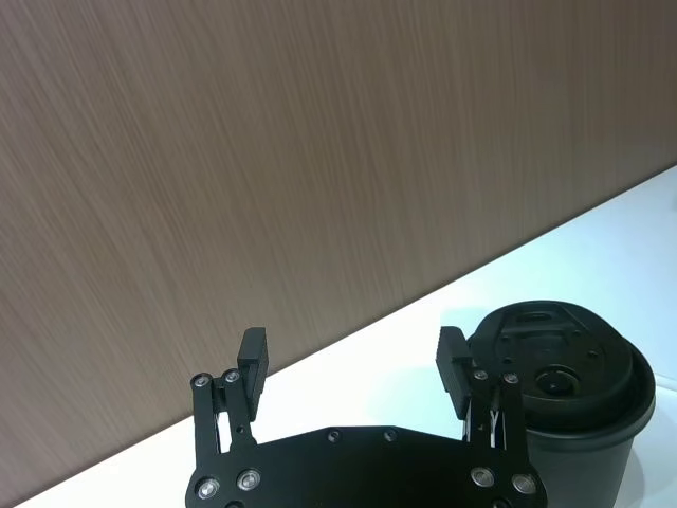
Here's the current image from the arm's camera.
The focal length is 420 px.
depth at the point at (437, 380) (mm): 354
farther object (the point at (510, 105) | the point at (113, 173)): point at (510, 105)
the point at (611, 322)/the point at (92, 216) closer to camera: point at (92, 216)
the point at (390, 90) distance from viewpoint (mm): 381
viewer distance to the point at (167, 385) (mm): 375
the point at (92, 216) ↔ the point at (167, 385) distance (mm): 164
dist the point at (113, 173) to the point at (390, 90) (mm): 245
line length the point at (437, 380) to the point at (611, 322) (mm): 161
